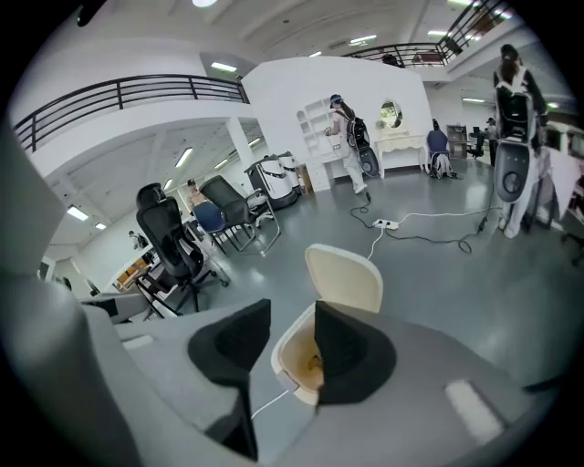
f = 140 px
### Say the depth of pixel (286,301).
Maybe 37.2 inches.

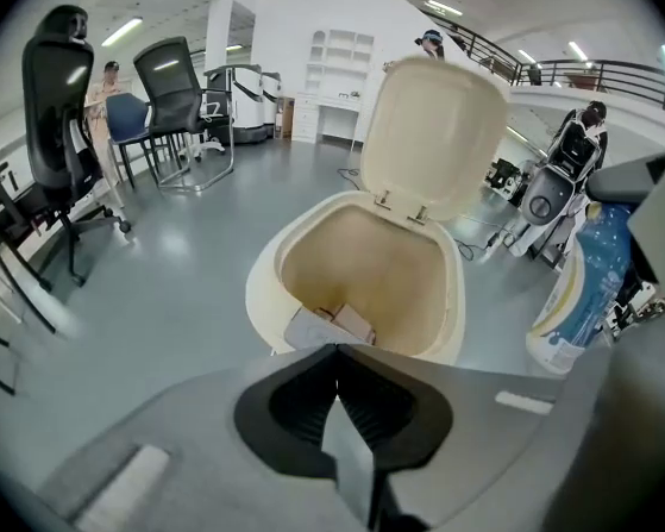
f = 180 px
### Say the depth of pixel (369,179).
Maybe 11.0 inches.

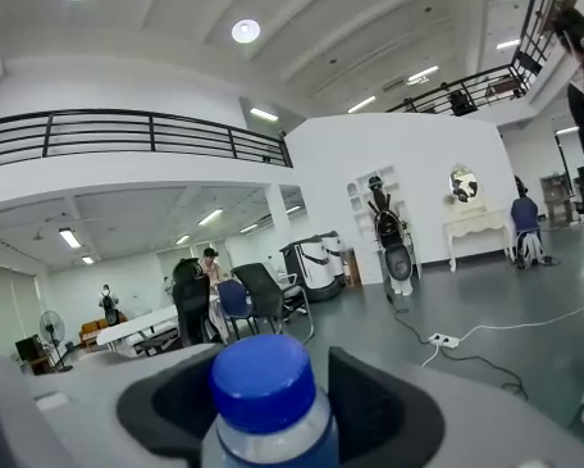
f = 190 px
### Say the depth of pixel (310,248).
Maybe 126.1 inches.

